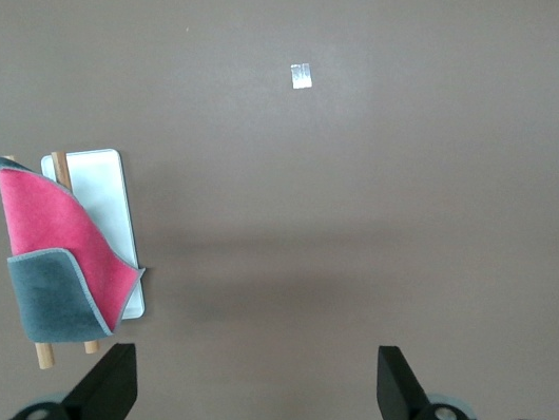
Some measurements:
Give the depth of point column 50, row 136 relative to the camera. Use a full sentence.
Seen from the camera, point column 50, row 136 lies at a depth of 558 mm.

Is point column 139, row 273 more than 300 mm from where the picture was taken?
Yes

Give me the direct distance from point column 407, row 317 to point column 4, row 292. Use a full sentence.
Between point column 407, row 317 and point column 4, row 292, the distance is 584 mm.

